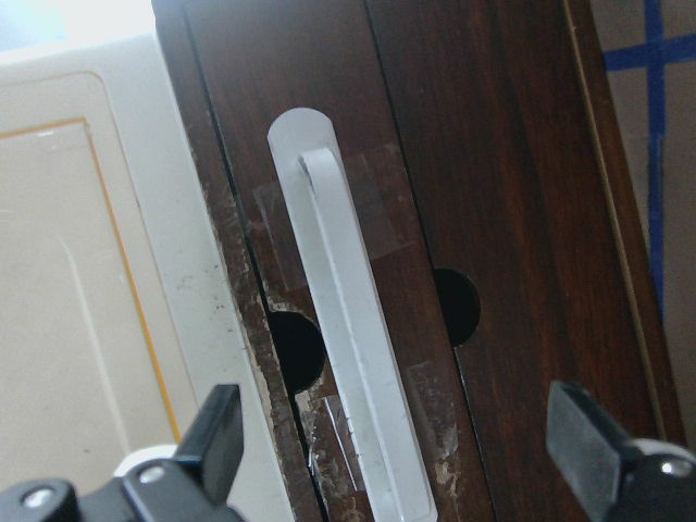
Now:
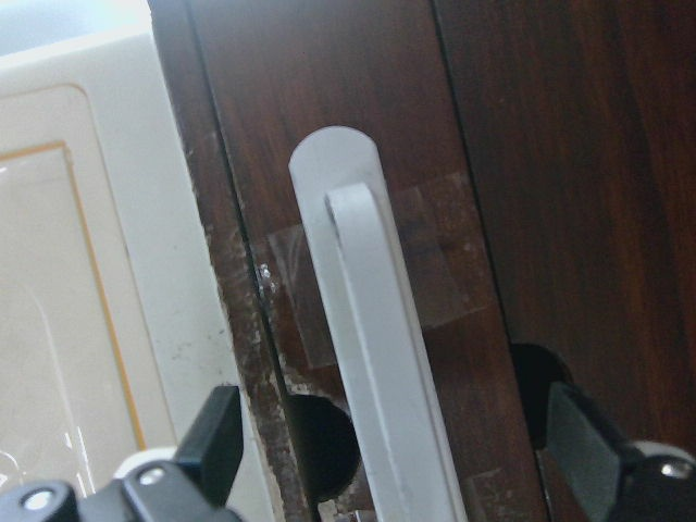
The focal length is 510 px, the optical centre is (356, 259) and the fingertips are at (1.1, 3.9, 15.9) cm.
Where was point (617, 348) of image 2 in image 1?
[507, 271]
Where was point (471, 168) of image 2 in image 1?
[401, 139]
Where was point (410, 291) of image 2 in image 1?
[361, 231]
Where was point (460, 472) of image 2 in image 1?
[400, 365]
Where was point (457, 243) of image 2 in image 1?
[392, 195]
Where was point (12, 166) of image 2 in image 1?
[40, 136]
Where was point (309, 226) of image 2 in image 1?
[284, 182]
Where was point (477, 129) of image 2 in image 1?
[405, 112]
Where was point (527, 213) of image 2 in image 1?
[442, 173]
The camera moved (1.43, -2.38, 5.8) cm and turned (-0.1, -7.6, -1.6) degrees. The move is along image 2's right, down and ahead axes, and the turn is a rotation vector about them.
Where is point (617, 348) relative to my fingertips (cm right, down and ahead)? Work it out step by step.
In image 1: (507, 271)
Lens distortion: small
Corrected for the turn = (507, 271) rotated by (0.1, 7.6, 1.6) degrees = (584, 276)
Disparity in y = 276 - 348 = -72 px
Pixels from centre = 276 - 259 = 17 px
Depth = (focal length * move down - pixels from centre * move ahead) / disparity = (510 * (-2.38) - 17 * 5.8) / (-72) = (-1213.8 - 98.6) / (-72) = -1312.4 / (-72) = 18.2 cm
Right of the camera = (x - centre x) * depth / focal length = (617 - 356) * 18.2 / 510 = 9.3 cm
Down from the camera = (y - centre y) * depth / focal length = (348 - 259) * 18.2 / 510 = 3.2 cm
Offset = (right, down, depth) - fingertips = (9.3, 3.2, 18.2) - (1.1, 3.9, 15.9) = (8.2, -0.7, 2.3) cm
Between the fingers? no
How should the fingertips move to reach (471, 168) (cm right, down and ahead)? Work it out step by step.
In image 1: (401, 139)
Lens distortion: small
Corrected for the turn = (401, 139) rotated by (0.1, 7.6, 1.6) degrees = (474, 138)
Disparity in y = 138 - 168 = -30 px
Pixels from centre = 138 - 259 = -121 px
Depth = (focal length * move down - pixels from centre * move ahead) / disparity = (510 * (-2.38) - (-121) * 5.8) / (-30) = (-1213.8 - (-701.8)) / (-30) = -512 / (-30) = 17.1 cm
Right of the camera = (x - centre x) * depth / focal length = (471 - 356) * 17.1 / 510 = 3.9 cm
Down from the camera = (y - centre y) * depth / focal length = (168 - 259) * 17.1 / 510 = -3.1 cm
Offset = (right, down, depth) - fingertips = (3.9, -3.1, 17.1) - (1.1, 3.9, 15.9) = (2.8, -7.0, 1.2) cm
Between the fingers? no
